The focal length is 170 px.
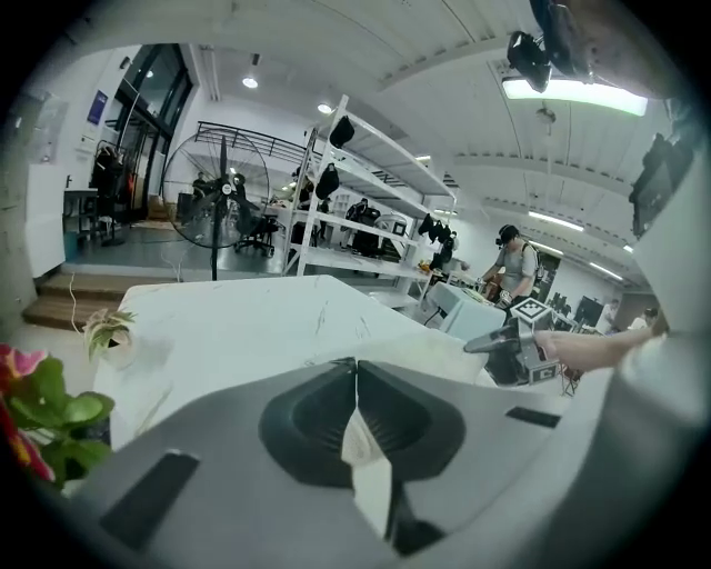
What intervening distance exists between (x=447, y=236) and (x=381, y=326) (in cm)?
223.2

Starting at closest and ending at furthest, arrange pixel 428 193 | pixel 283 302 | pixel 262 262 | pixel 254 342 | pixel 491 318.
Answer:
1. pixel 254 342
2. pixel 283 302
3. pixel 491 318
4. pixel 262 262
5. pixel 428 193

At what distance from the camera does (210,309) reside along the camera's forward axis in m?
0.293

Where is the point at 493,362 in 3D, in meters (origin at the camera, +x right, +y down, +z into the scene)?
(0.273, 0.161, 0.254)

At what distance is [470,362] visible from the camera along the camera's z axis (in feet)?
0.937

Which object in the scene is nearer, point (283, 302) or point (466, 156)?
point (283, 302)

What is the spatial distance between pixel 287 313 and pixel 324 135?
73.53 inches

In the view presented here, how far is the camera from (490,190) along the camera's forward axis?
2.995 m

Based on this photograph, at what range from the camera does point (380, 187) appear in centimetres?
139.3

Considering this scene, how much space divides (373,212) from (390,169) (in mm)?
1099

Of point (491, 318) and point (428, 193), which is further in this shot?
point (428, 193)

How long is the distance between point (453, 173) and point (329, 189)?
3.252m

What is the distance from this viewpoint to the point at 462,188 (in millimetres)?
3425

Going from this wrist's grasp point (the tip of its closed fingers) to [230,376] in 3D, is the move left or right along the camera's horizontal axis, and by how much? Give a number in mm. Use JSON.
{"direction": "left", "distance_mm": 180}

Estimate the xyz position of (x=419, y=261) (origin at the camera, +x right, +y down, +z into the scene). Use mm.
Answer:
(1138, -337, 2831)

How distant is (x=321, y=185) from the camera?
108.4 centimetres

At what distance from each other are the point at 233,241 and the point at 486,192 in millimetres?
4971

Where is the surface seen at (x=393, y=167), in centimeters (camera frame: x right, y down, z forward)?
(48.5, -140.8, 181.7)

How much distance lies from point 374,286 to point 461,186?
3.308 meters

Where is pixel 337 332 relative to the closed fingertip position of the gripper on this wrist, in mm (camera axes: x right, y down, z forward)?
(-47, 62, 251)

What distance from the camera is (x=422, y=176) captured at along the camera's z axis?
1766 millimetres

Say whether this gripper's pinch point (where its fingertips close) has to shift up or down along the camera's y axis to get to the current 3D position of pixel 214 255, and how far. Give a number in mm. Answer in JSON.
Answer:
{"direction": "up", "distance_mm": 242}

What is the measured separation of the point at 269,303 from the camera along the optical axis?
394 mm

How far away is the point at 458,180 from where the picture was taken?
3097 millimetres

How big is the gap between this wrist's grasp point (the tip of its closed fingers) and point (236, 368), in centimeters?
21.4

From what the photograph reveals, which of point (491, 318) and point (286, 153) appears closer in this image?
point (491, 318)

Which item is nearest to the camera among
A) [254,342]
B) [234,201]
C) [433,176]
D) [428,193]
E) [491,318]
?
[254,342]
